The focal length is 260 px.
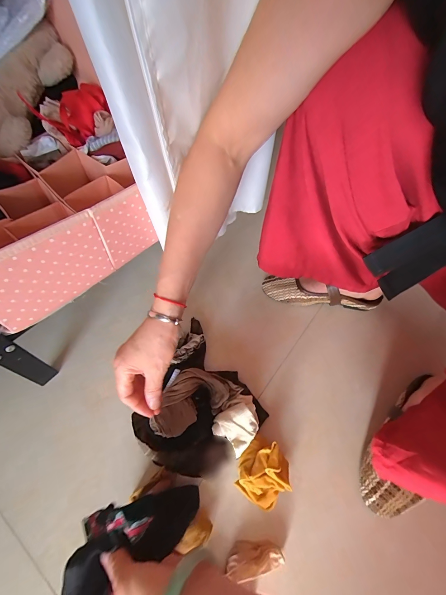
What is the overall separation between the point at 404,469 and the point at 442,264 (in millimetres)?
223

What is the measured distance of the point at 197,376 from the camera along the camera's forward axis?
0.402 meters

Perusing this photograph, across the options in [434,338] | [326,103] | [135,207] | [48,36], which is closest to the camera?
[326,103]

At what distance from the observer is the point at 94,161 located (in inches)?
15.70

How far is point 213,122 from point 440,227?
0.883 ft

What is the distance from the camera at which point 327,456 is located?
1.348 feet

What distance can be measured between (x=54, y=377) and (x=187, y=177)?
1.268ft

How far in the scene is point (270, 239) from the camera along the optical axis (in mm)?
438

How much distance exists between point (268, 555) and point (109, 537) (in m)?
0.203

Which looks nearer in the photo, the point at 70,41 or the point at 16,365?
the point at 16,365

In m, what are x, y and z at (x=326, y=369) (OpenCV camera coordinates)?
(0.198, 0.137, 0.504)

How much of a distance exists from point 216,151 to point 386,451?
1.305 ft

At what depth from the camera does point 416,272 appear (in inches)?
12.01

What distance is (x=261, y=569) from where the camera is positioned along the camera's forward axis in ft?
1.043

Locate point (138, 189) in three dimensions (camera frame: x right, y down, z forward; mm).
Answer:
(-108, -137, 338)

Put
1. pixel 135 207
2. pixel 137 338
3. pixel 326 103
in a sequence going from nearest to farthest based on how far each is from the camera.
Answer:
pixel 326 103 < pixel 137 338 < pixel 135 207

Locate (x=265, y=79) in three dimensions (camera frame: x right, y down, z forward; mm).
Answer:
(37, -187, 226)

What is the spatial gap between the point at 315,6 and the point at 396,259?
25.4cm

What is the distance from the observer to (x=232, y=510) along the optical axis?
37.1cm

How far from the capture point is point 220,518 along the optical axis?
0.363 m

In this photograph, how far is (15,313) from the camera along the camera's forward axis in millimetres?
313

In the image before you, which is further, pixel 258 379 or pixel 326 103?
pixel 258 379

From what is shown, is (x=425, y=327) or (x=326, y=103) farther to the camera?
(x=425, y=327)
